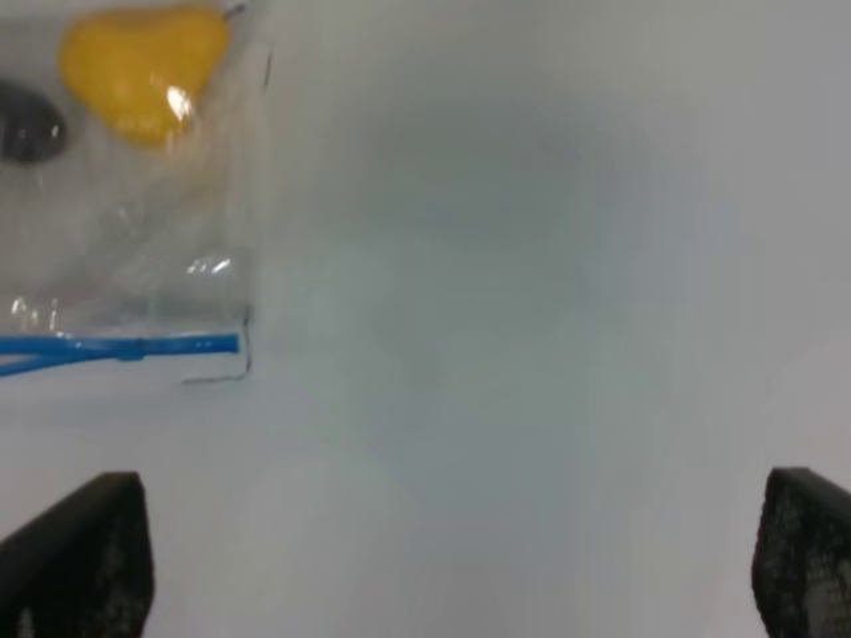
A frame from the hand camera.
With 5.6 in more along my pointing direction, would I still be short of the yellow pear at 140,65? yep
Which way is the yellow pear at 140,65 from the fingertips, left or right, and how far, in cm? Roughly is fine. 15 to the left
